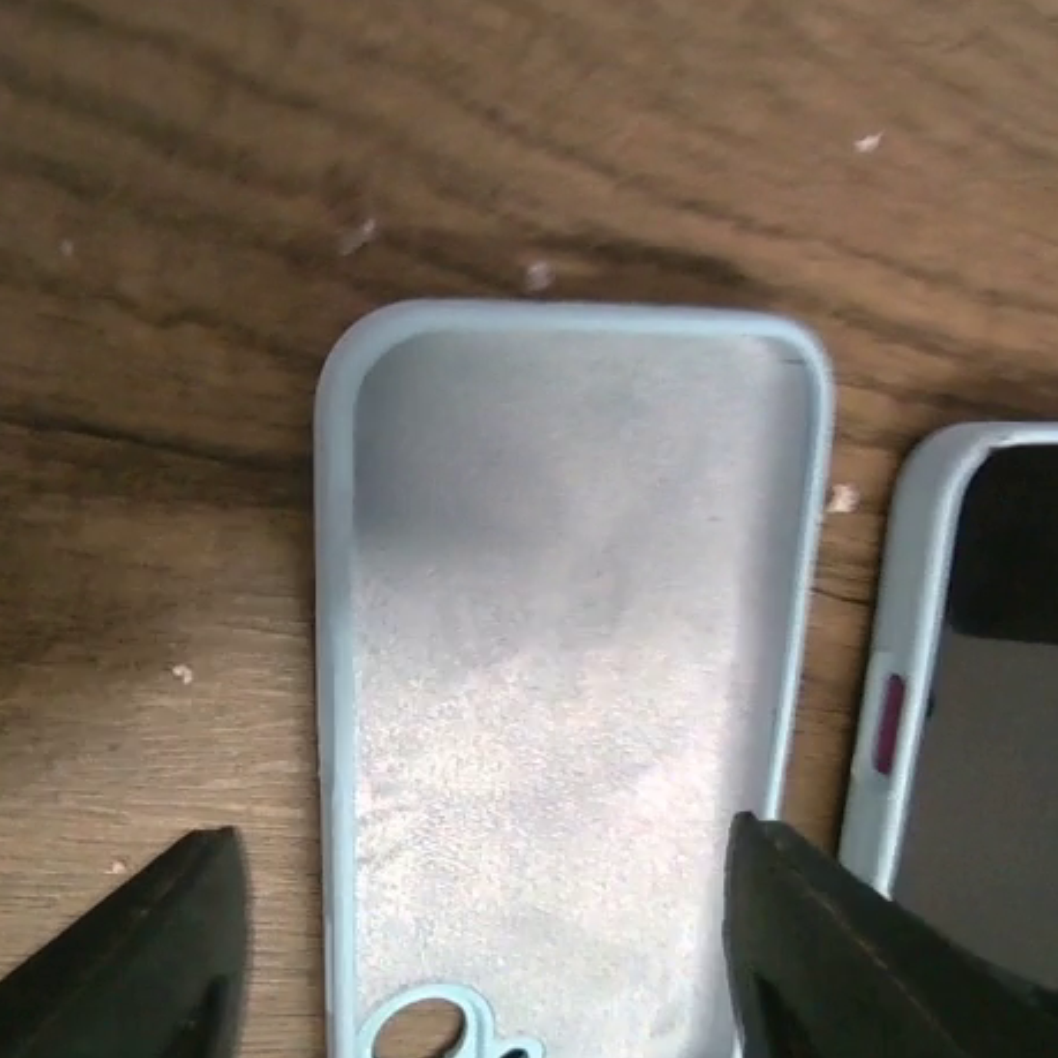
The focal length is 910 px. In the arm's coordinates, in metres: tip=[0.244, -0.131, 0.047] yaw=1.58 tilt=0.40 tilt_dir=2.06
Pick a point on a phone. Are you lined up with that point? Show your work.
Phone: at (1043, 558)
Going straight down, the gripper lands at: (384, 716)
Error right in the image ≈ 0.117 m
Error up in the image ≈ 0.015 m
Image right, in the arm's axes = (cos(yaw), sin(yaw)) = (cos(1.58), sin(1.58)) = (-0.009, 1.000)
Image up, in the arm's axes = (-sin(yaw), cos(yaw)) = (-1.000, -0.009)
Move = error right × image right + error up × image up = 0.117 × (-0.009, 1.000) + 0.015 × (-1.000, -0.009) = (-0.016, 0.117) m
New position = tip + move = (0.244, -0.131) + (-0.016, 0.117) = (0.228, -0.014) m
Distance to move = √((-0.016)² + 0.117²) = 0.118 m
Lined up (within 0.02 m)? 0.118 ≥ 0.02, so no
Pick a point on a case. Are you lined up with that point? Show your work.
Case: at (568, 494)
Going straight down, the gripper lands at: (384, 716)
Error right in the image ≈ 0.029 m
Error up in the image ≈ 0.031 m
Image right, in the arm's axes = (cos(yaw), sin(yaw)) = (cos(1.58), sin(1.58)) = (-0.009, 1.000)
Image up, in the arm's axes = (-sin(yaw), cos(yaw)) = (-1.000, -0.009)
Move = error right × image right + error up × image up = 0.029 × (-0.009, 1.000) + 0.031 × (-1.000, -0.009) = (-0.031, 0.029) m
New position = tip + move = (0.244, -0.131) + (-0.031, 0.029) = (0.213, -0.102) m
Distance to move = √((-0.031)² + 0.029²) = 0.042 m
Lined up (within 0.02 m)? 0.042 ≥ 0.02, so no
